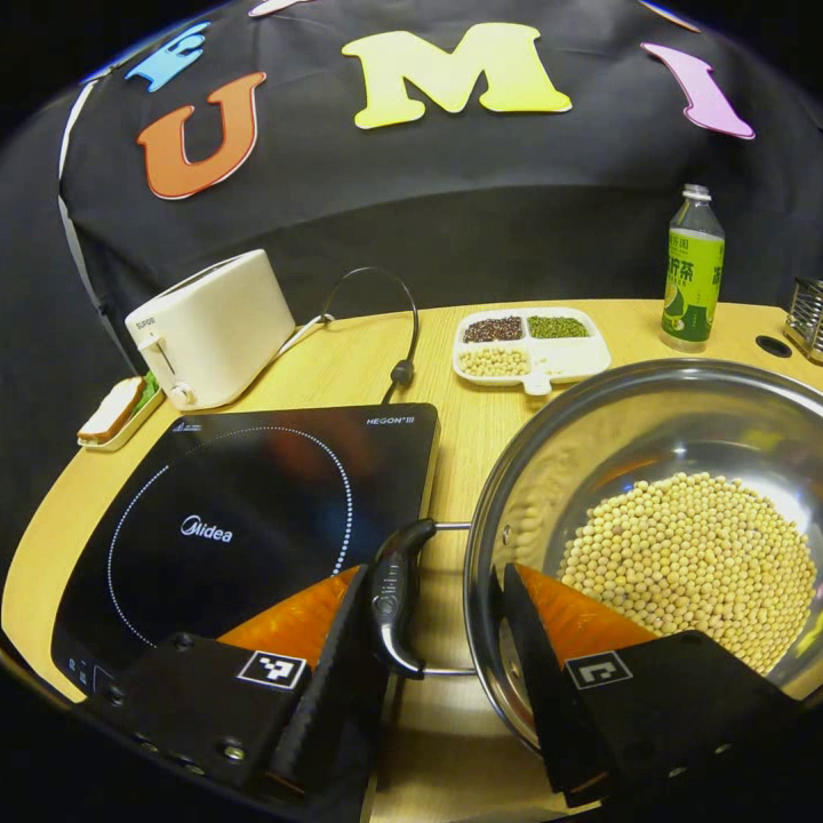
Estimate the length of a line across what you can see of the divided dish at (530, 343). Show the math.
Actual size ≈ 15.1 cm
Edges: (451, 355), (608, 349)
Size in pixels = √((608 - 451)² + (355 - 349)²) = 157 px
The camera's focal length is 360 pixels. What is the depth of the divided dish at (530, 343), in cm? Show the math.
Depth = focal length · actual size / size in pixels = 360 · 15.1 / 157 = 34.6 cm
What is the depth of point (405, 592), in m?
0.12
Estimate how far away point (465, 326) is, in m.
0.40
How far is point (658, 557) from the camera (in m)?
0.16
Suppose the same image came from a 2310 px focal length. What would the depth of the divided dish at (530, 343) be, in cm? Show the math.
Depth = focal length · actual size / size in pixels = 2310 · 15.1 / 157 = 222.2 cm
